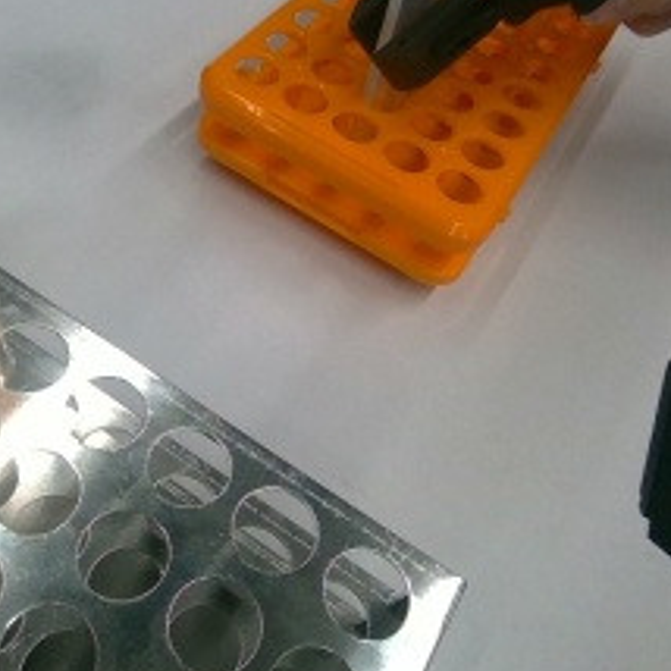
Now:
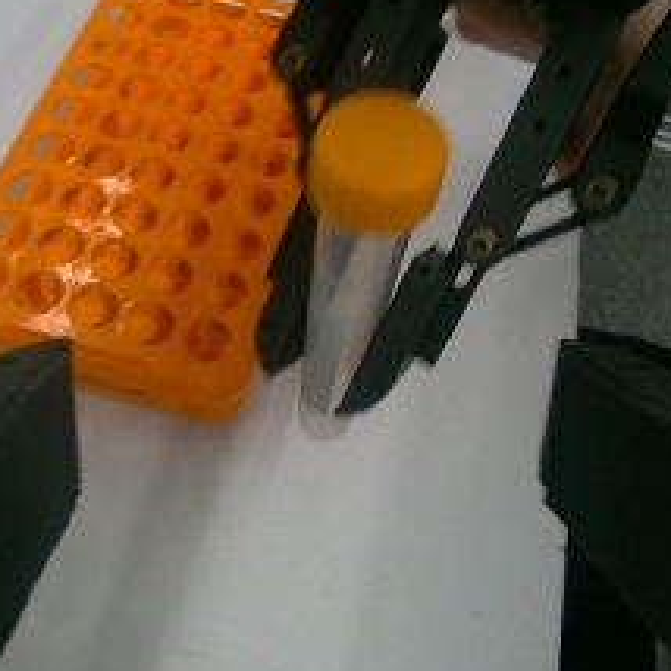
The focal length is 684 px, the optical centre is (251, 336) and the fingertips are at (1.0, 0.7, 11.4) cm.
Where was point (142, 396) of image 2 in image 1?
[365, 229]
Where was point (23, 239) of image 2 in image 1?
[297, 59]
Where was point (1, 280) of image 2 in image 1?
[274, 79]
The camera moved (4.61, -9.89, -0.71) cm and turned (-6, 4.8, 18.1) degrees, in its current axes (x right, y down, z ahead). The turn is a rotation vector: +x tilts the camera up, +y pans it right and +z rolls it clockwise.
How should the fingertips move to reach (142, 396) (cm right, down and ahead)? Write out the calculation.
Match in image 1: (365, 229)
Lens distortion: small
Corrected for the turn = (365, 229) rotated by (6, -4.8, -18.1) degrees = (259, 135)
Parallax in y = 135 − 396 = -261 px
Pixels from centre = 135 − 336 = -201 px
Depth = (focal length × move down − pixels from centre × move ahead) ÷ parallax = (684 × (-9.89) − (-201) × (-0.71)) ÷ (-261) = (-6764.76 − 142.71) ÷ (-261) = -6907.47 ÷ (-261) = 26.5 cm
Right of the camera = (x − centre x) × depth ÷ focal length = (142 − 251) × 26.5 ÷ 684 = -4.2 cm
Down from the camera = (y − centre y) × depth ÷ focal length = (396 − 336) × 26.5 ÷ 684 = 2.3 cm
Offset = (right, down, depth) − fingertips = (-4.2, 2.3, 26.5) − (1.0, 0.7, 11.4) = (-5.2, 1.6, 15.1) cm
Between the fingers? no
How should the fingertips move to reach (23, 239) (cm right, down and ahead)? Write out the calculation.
Match in image 1: (297, 59)
Lens distortion: small
Corrected for the turn = (297, 59) rotated by (6, -4.8, -18.1) degrees = (137, -20)
Parallax in y = -20 − 239 = -259 px
Pixels from centre = -20 − 336 = -356 px
Depth = (focal length × move down − pixels from centre × move ahead) ÷ parallax = (684 × (-9.89) − (-356) × (-0.71)) ÷ (-259) = (-6764.76 − 252.76) ÷ (-259) = -7017.52 ÷ (-259) = 27.1 cm
Right of the camera = (x − centre x) × depth ÷ focal length = (23 − 251) × 27.1 ÷ 684 = -9.0 cm
Down from the camera = (y − centre y) × depth ÷ focal length = (239 − 336) × 27.1 ÷ 684 = -3.8 cm
Offset = (right, down, depth) − fingertips = (-9.0, -3.8, 27.1) − (1.0, 0.7, 11.4) = (-10.0, -4.5, 15.7) cm
Between the fingers? no
